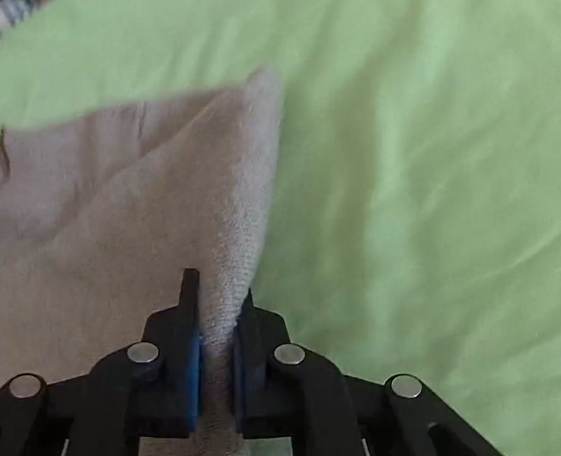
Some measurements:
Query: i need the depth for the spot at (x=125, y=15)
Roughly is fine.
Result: 0.24m.
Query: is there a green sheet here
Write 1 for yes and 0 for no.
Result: 1
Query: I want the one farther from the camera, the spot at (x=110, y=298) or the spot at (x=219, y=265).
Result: The spot at (x=110, y=298).
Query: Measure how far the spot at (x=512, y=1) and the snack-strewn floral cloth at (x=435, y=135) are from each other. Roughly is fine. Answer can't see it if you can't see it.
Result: can't see it
